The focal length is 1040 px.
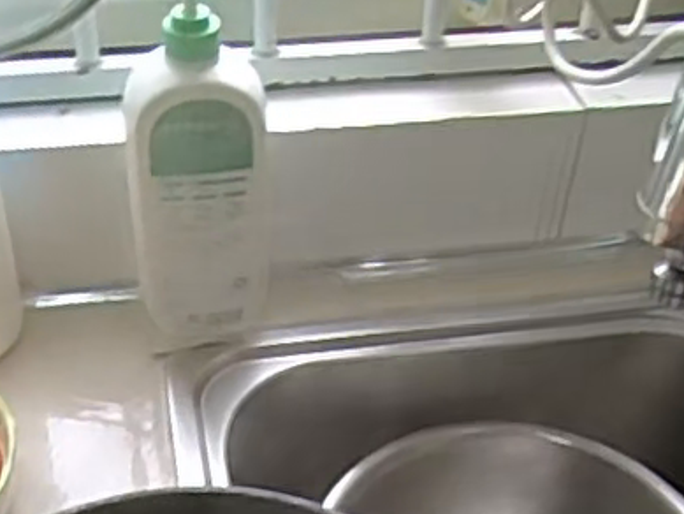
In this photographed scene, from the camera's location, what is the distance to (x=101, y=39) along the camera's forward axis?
0.743 m

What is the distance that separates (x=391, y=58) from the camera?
2.603 feet

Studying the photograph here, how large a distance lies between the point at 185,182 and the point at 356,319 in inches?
7.84

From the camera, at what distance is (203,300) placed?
2.407 feet

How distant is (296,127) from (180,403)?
8.48 inches

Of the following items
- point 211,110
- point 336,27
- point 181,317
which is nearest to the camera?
point 211,110

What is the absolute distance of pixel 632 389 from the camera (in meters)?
0.763

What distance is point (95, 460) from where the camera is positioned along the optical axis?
0.657 m

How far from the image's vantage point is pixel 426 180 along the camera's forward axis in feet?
2.662

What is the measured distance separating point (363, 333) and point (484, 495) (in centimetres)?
17.2

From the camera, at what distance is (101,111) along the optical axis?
2.493ft

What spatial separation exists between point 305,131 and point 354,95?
0.166 feet

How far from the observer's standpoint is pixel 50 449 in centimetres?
65.9

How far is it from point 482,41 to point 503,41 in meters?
0.016

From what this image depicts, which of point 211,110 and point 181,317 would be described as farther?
point 181,317

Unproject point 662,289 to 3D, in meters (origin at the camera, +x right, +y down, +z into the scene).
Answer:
(0.162, 0.017, 0.533)

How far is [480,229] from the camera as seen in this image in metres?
0.835

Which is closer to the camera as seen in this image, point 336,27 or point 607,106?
point 607,106

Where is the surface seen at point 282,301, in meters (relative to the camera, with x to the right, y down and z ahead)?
(-0.046, 0.034, 0.797)

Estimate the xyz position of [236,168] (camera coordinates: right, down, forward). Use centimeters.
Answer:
(-6.8, -5.7, 67.7)

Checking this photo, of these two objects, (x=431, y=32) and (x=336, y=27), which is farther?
(x=336, y=27)

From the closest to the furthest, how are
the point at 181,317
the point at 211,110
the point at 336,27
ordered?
the point at 211,110 → the point at 181,317 → the point at 336,27

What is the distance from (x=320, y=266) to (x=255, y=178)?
5.69 inches
